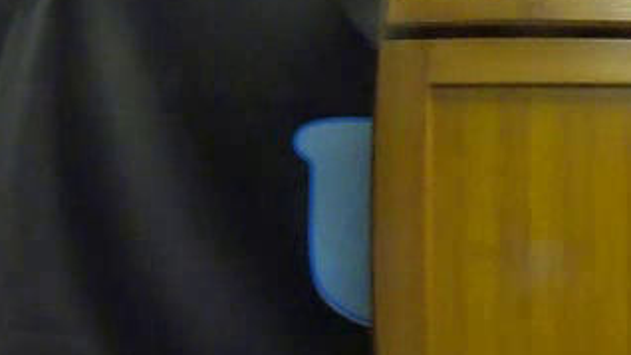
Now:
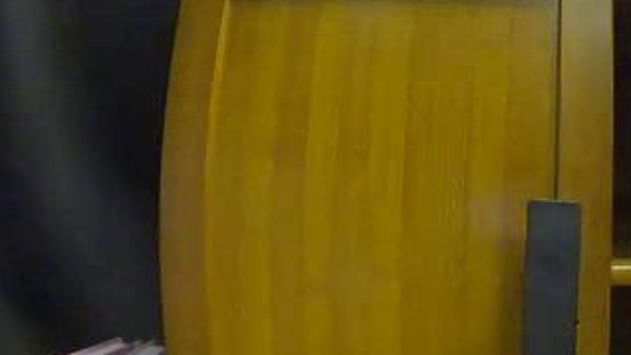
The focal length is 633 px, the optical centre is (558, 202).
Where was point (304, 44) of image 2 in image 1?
[515, 142]
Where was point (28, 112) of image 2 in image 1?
[137, 184]
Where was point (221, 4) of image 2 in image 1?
[423, 101]
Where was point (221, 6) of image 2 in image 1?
[423, 103]
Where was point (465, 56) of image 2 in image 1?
out of view
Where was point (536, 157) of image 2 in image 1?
out of view
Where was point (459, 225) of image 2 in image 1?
out of view
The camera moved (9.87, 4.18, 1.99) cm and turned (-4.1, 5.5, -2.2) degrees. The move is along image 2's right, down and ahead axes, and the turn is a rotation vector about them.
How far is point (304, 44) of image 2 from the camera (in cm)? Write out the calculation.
In image 1: (515, 142)
Lens distortion: too large to triangulate
Depth ≈ 36.5 cm
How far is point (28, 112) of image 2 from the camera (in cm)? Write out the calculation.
In image 1: (137, 184)
Lens distortion: too large to triangulate
Depth ≈ 66.0 cm
